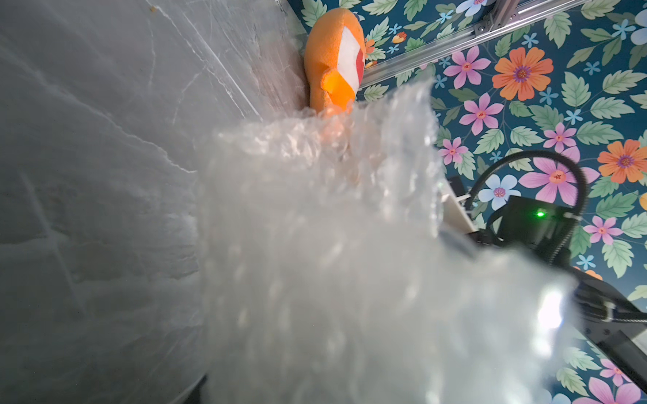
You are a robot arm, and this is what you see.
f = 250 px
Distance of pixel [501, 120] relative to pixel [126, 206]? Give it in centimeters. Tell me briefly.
Pixel [501, 120] lies at a distance from pixel [126, 206] of about 75.4 cm.
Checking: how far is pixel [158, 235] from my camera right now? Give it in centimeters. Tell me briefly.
Seen from the camera, pixel [158, 235] lies at a depth of 12.1 cm.
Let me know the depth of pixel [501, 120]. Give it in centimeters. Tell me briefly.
The z-distance from the camera to pixel [501, 120] is 61.1 cm.
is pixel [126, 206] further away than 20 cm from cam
nope
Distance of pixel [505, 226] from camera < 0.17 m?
nope
